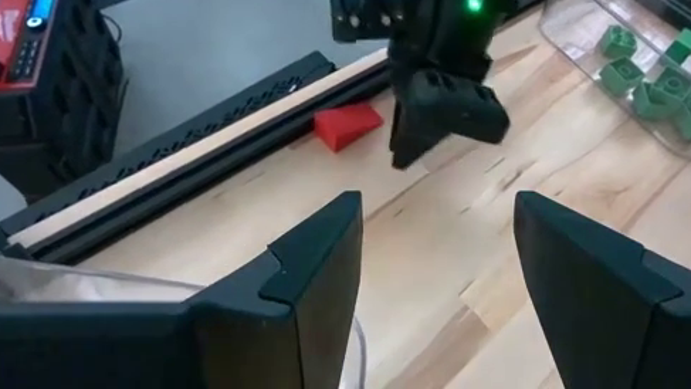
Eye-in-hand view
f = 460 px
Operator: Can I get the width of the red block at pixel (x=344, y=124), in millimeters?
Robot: 33 mm
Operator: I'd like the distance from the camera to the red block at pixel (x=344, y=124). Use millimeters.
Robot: 402 mm
